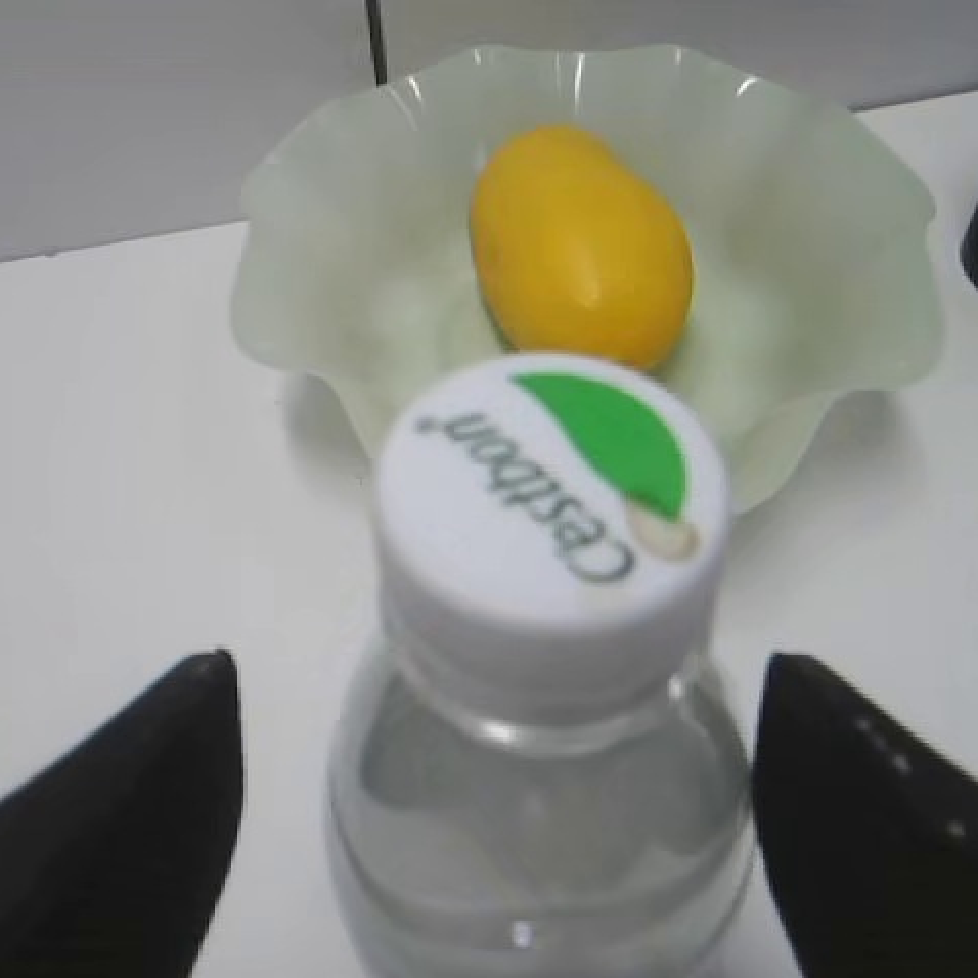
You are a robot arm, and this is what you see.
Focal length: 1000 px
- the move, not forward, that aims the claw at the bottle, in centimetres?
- right by 0.5 cm, down by 0.3 cm
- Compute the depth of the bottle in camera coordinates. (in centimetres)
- about 11.2 cm
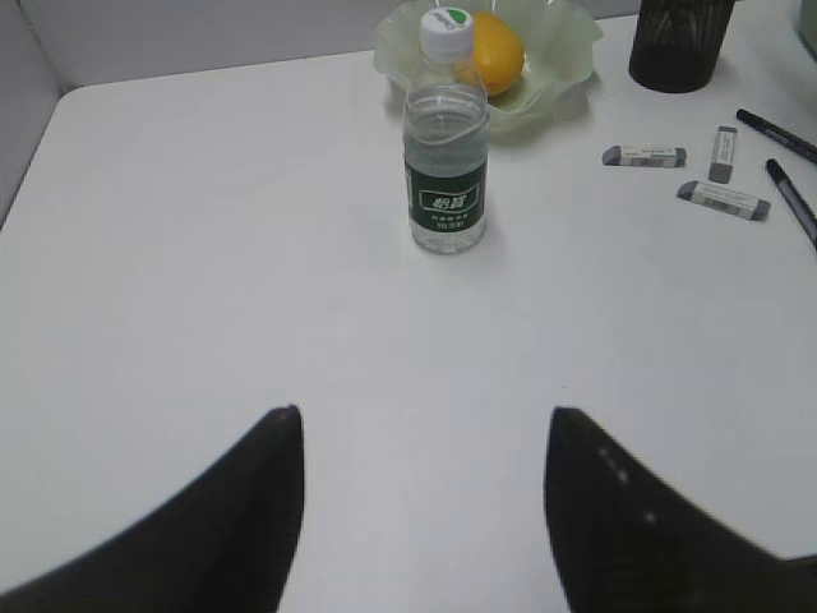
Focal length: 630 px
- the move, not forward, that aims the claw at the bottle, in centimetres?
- right by 2.0 cm, up by 4.1 cm
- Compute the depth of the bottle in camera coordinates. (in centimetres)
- about 39.7 cm
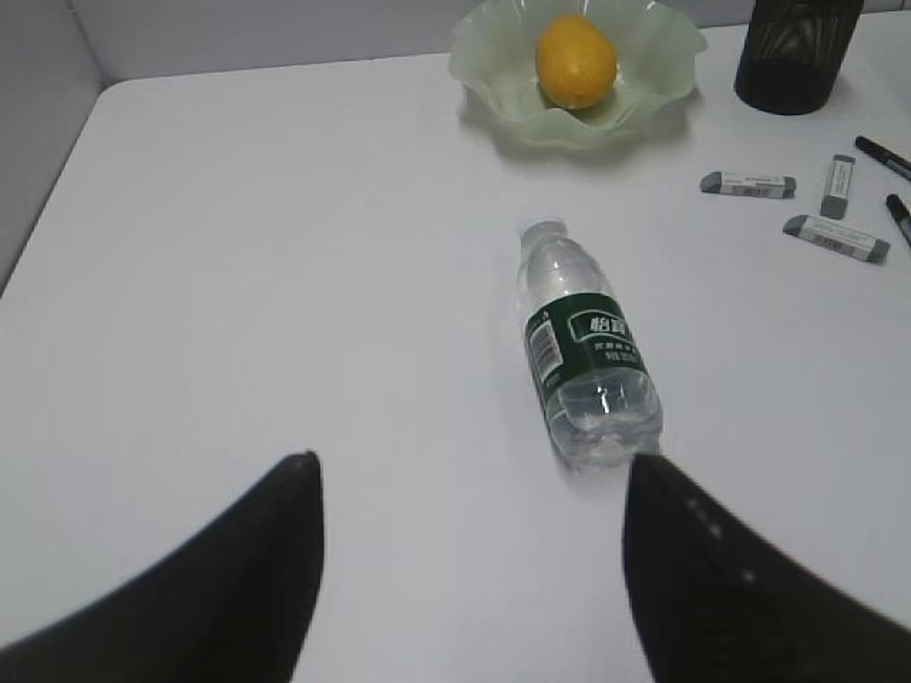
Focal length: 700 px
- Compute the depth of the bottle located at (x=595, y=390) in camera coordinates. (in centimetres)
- about 36.2 cm
